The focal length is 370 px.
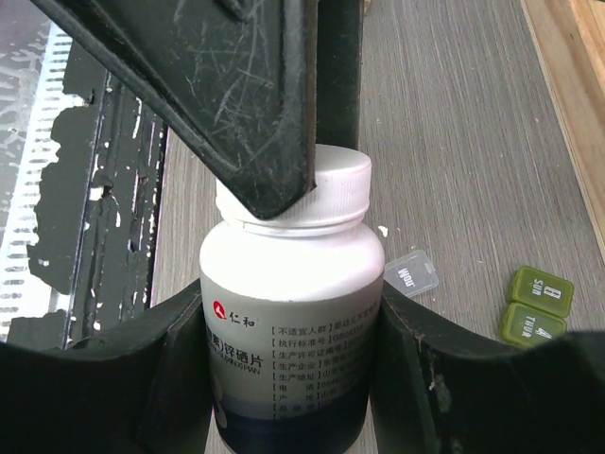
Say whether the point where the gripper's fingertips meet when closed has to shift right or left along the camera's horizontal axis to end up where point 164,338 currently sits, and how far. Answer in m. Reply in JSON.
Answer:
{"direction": "left", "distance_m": 0.027}

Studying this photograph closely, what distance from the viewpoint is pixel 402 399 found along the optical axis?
8.2 centimetres

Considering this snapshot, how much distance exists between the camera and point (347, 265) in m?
0.093

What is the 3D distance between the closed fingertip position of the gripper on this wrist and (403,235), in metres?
0.185

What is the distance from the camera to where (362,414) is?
0.118m

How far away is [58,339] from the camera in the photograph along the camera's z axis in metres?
0.285

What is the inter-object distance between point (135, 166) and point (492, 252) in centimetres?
31.7

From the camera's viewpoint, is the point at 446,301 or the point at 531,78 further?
the point at 531,78

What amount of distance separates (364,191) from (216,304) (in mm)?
48

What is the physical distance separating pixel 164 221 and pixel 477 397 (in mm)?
300

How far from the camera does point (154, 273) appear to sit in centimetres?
30.2

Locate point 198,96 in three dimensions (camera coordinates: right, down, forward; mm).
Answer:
(-18, -25, 67)

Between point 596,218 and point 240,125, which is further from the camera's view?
point 596,218

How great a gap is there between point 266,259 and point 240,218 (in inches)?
0.46

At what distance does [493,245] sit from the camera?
1.004 ft

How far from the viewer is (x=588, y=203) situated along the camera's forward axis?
1.024 feet

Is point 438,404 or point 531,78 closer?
point 438,404

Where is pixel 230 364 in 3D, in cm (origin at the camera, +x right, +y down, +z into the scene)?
(-1.8, 3.6, 10.1)

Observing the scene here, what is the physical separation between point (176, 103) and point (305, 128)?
0.082ft

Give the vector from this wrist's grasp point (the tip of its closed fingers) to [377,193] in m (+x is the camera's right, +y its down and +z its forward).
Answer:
(0.072, -0.051, 0.172)

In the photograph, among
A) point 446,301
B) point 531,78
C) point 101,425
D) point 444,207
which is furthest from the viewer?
point 531,78

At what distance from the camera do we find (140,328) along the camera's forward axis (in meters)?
0.086

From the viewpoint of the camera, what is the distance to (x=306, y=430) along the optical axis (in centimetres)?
10.4

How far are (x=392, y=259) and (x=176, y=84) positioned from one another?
0.261 m

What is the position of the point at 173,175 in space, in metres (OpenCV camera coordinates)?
(-0.110, -0.050, 0.329)

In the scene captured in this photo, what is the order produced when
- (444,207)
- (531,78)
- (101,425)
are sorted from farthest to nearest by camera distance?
(531,78) → (444,207) → (101,425)

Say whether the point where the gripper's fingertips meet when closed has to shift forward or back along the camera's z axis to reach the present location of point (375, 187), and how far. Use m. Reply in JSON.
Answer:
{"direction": "forward", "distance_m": 0.174}
